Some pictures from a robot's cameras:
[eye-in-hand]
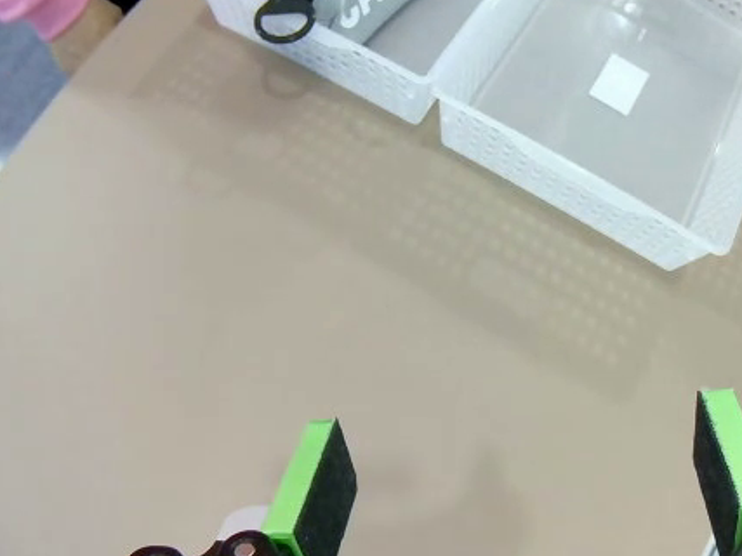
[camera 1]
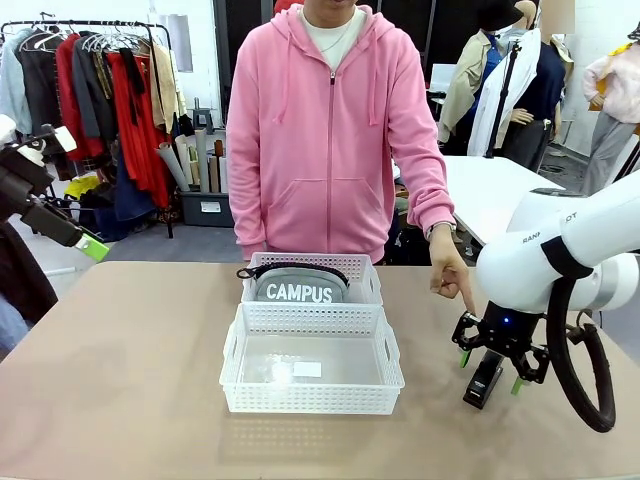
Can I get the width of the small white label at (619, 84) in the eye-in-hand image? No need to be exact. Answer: Roughly 4 cm
